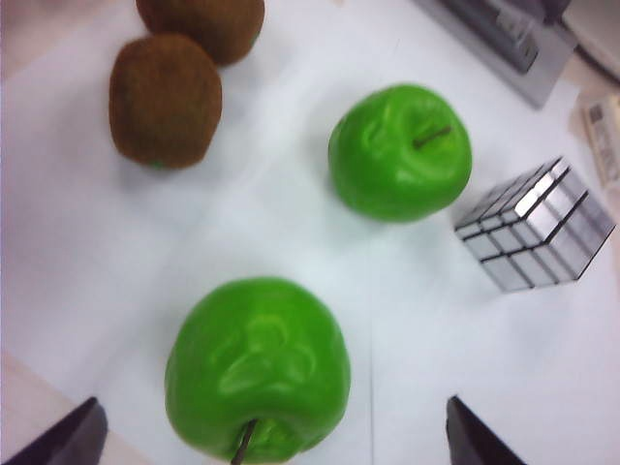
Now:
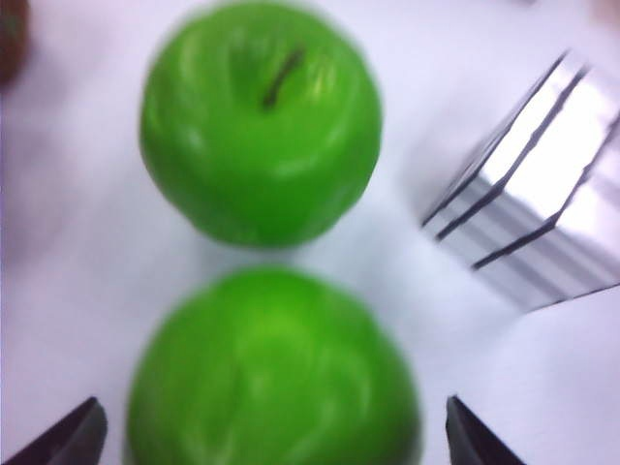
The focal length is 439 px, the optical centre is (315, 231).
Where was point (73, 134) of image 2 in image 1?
[259, 115]
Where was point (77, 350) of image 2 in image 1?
[249, 255]
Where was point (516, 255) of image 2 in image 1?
[514, 257]
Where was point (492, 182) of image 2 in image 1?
[520, 215]
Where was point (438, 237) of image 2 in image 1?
[464, 239]
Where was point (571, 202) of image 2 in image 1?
[553, 234]
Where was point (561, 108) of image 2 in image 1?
[557, 184]
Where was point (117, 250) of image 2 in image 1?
[279, 199]
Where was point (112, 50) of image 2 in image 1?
[289, 65]
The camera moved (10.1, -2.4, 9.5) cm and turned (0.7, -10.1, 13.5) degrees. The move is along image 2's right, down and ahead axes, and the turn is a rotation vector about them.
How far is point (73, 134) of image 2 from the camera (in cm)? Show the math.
Match in image 1: (259, 115)
Lens distortion: small
Without the rotation = (259, 115) rotated by (-0.7, 10.1, -13.5) degrees = (312, 129)
Parallax in x = 312 − 73 = 239 px
Pixels from centre = 312 − 315 = -3 px
Depth = (focal length × move right − pixels from centre × move ahead) / parallax = (439 × 10.1 − (-3) × 9.5) / 239 = (4433.9 − (-28.5)) / 239 = 4462.4 / 239 = 18.7 cm
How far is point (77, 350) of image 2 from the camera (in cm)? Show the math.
Match in image 1: (249, 255)
Lens distortion: small
Without the rotation = (249, 255) rotated by (-0.7, 10.1, -13.5) degrees = (334, 266)
Parallax in x = 334 − 77 = 257 px
Pixels from centre = 334 − 315 = 19 px
Depth = (focal length × move right − pixels from centre × move ahead) / parallax = (439 × 10.1 − 19 × 9.5) / 257 = (4433.9 − 180.5) / 257 = 4253.4 / 257 = 16.6 cm
